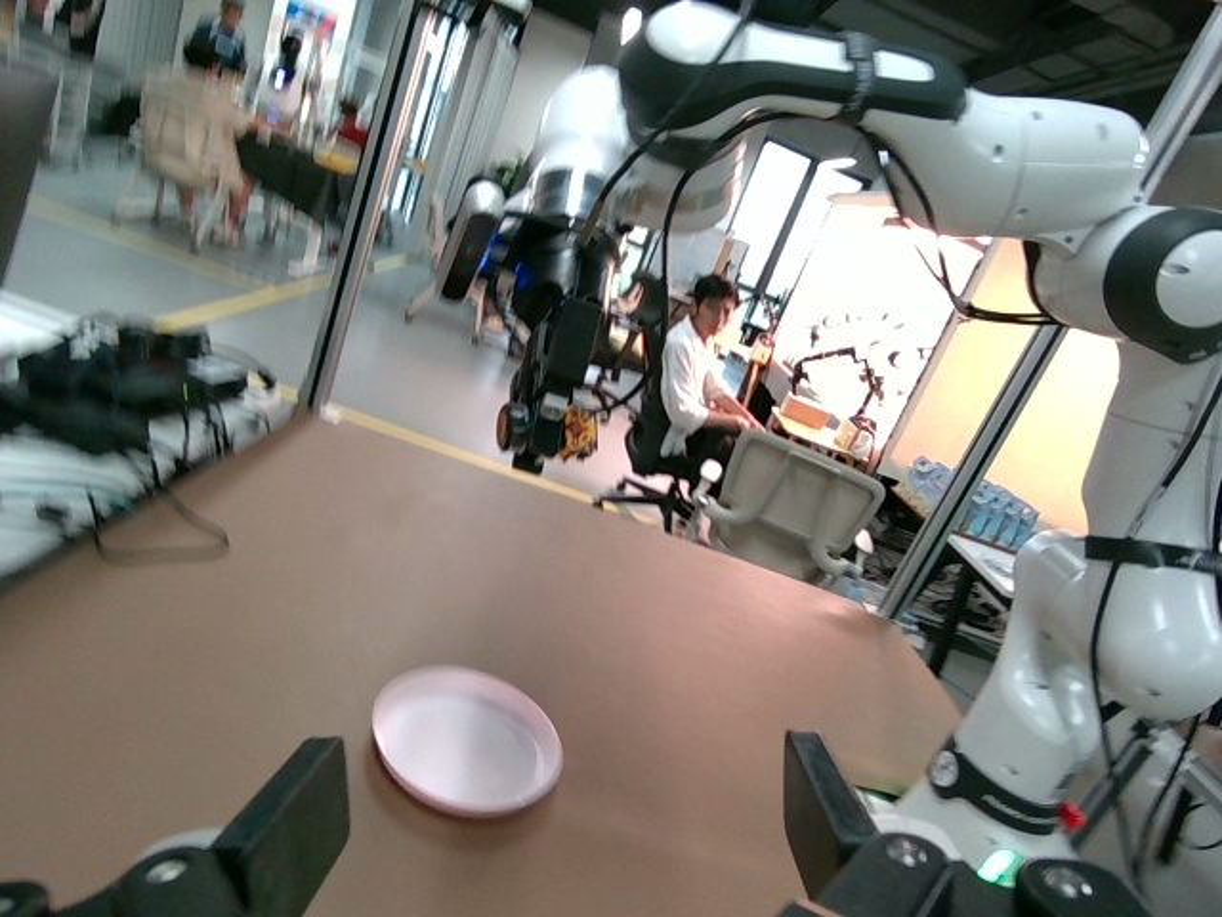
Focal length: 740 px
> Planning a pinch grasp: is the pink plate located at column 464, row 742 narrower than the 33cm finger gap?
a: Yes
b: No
a
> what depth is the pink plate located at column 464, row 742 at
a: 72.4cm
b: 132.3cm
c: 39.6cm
a
